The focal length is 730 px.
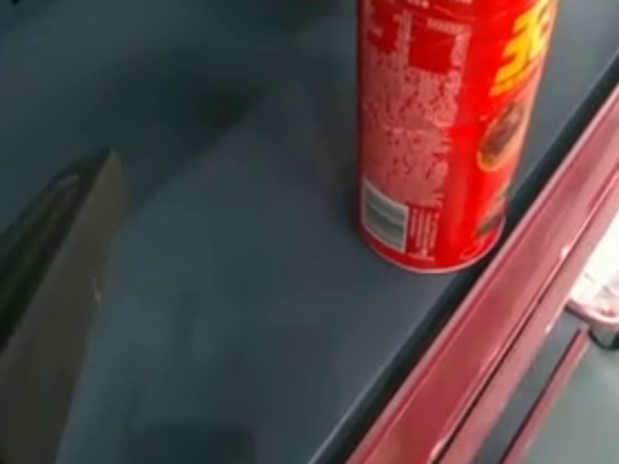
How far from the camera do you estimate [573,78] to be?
14.87 inches

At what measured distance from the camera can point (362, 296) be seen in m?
0.312

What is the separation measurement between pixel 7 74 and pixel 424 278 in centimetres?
25.9

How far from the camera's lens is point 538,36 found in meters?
0.227

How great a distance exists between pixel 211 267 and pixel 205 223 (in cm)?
2.5

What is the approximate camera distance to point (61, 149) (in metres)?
0.373

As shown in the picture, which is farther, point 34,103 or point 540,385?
point 540,385

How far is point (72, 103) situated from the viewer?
0.393 m

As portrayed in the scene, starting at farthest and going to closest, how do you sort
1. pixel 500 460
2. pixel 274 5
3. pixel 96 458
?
pixel 500 460 → pixel 274 5 → pixel 96 458

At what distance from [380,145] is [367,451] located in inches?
4.57

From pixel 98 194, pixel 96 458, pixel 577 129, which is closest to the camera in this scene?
pixel 98 194

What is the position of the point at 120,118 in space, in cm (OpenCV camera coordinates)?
(-9.8, -5.9, 38.4)

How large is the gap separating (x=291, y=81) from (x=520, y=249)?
153 millimetres

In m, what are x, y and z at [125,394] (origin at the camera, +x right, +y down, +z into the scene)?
(-0.072, 0.064, 0.294)

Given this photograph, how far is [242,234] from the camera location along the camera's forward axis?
335mm

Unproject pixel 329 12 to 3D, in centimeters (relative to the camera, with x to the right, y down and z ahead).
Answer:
(1.2, -12.9, 42.4)

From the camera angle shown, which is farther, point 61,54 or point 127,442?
point 61,54

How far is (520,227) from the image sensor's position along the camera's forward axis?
32.9 cm

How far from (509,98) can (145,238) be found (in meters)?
0.178

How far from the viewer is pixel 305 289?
316mm

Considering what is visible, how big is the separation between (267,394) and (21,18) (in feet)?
0.908

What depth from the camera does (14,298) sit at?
9.3cm

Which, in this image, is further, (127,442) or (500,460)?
(500,460)
